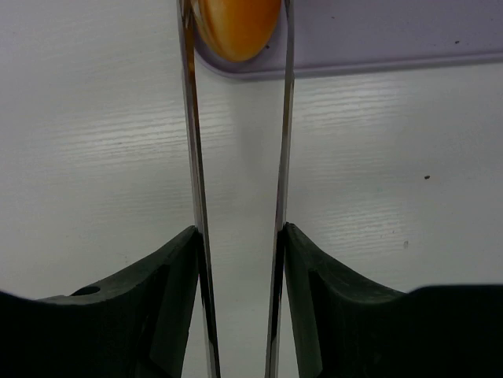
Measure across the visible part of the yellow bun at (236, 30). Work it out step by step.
Actual size ~ 4.4 cm
Edge pixels: (199, 30), (273, 30)
Size in pixels = 273 - 199 = 74 px
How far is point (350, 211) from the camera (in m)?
0.221
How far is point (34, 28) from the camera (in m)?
0.212
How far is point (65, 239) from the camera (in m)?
0.238
